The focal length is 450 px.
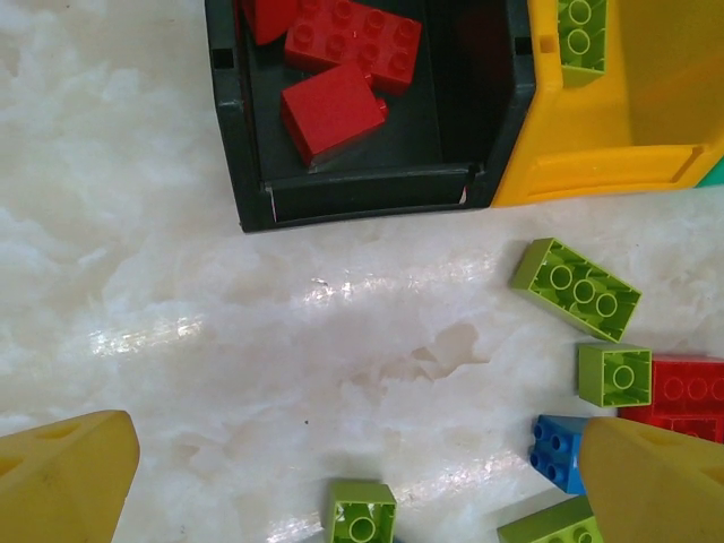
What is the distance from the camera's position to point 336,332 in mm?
239

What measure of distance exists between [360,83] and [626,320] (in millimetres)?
190

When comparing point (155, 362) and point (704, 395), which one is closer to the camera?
point (155, 362)

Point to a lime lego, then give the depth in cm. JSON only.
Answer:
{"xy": [582, 34], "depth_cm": 23.4}

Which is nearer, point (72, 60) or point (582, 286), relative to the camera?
point (72, 60)

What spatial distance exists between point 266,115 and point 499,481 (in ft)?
0.79

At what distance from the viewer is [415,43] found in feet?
0.73

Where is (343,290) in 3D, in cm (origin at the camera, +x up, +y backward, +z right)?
(-0.8, -23.9, -0.6)

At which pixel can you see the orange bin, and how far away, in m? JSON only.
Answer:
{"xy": [611, 170], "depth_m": 0.220}

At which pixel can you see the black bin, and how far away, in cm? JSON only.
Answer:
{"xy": [232, 136], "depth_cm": 16.0}

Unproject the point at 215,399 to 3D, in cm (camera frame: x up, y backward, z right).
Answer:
(-6.4, -22.8, -7.2)

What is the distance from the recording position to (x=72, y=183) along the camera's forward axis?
0.21m

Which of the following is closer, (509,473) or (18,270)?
(18,270)

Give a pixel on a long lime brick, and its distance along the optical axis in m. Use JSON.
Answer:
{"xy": [576, 290], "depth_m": 0.248}

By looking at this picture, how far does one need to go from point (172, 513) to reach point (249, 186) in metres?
0.17

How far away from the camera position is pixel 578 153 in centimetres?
21.2

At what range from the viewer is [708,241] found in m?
0.28

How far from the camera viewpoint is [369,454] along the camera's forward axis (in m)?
0.24

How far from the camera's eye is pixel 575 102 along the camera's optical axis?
0.844ft

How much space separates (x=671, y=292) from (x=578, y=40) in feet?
0.53

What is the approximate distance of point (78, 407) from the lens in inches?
8.54
